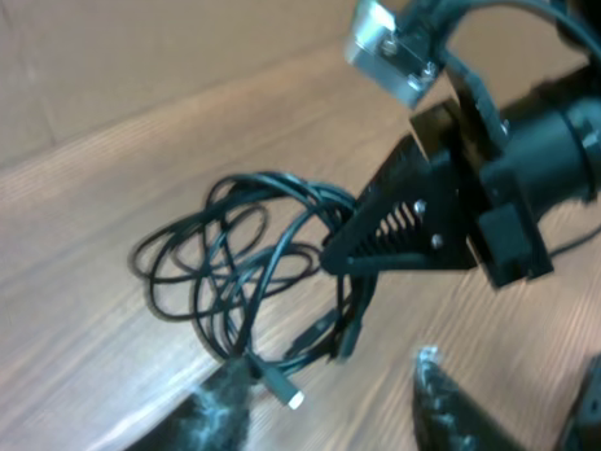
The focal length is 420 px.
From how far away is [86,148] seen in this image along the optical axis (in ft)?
2.071

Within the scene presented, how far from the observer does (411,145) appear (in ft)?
0.704

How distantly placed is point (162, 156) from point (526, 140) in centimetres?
56.5

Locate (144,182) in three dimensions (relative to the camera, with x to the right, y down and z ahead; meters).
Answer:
(-0.219, -0.061, 0.614)

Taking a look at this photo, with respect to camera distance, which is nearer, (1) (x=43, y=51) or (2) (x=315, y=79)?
(1) (x=43, y=51)

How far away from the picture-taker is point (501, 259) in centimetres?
17.7

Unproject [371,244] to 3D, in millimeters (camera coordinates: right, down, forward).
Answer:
(38, 10, 225)

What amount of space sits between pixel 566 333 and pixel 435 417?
635mm

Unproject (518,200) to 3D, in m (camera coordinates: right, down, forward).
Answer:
(0.089, -0.010, 0.164)

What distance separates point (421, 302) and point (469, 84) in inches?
17.37

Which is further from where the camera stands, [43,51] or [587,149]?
[43,51]

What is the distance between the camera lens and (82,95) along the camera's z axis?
1.988ft

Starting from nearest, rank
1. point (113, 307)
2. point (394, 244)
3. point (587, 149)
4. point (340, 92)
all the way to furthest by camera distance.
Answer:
point (587, 149)
point (394, 244)
point (113, 307)
point (340, 92)

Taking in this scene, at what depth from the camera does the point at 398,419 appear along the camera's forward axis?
0.468 metres

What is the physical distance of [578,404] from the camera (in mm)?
493

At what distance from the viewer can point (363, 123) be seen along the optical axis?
0.785 metres

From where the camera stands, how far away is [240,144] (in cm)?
69.2

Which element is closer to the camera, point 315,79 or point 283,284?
point 283,284

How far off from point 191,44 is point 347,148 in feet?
0.990

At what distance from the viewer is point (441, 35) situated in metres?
0.165

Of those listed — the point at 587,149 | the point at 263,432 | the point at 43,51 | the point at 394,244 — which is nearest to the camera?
the point at 587,149

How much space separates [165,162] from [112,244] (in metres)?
0.155

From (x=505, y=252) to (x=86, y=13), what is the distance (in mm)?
577
